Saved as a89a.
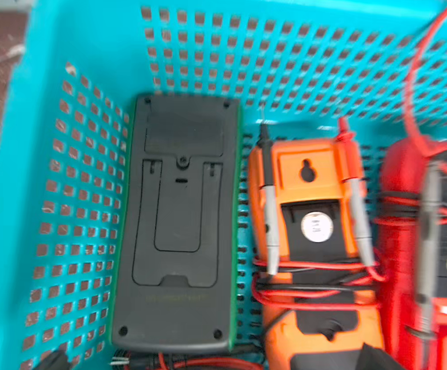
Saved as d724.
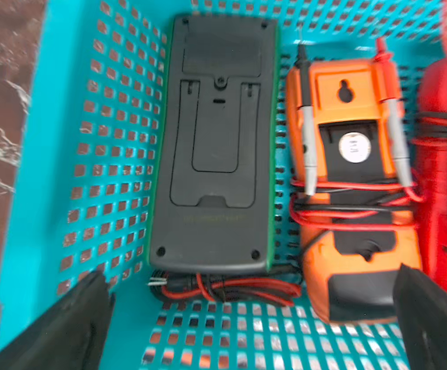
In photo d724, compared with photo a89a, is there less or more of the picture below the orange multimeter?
more
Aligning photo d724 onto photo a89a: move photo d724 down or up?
down
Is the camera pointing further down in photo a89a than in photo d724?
no
